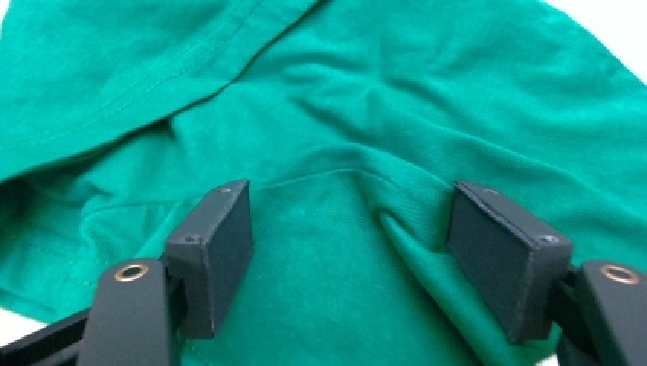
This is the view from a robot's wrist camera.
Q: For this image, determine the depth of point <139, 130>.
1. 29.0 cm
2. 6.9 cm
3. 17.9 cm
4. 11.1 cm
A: 4.
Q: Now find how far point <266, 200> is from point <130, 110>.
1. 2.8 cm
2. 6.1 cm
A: 2.
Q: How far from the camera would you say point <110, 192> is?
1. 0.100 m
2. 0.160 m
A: 1.
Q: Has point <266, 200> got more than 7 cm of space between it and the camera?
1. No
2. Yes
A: 2.
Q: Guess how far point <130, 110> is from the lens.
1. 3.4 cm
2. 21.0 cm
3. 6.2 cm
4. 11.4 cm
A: 4.
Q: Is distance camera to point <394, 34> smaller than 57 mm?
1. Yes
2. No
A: 2.
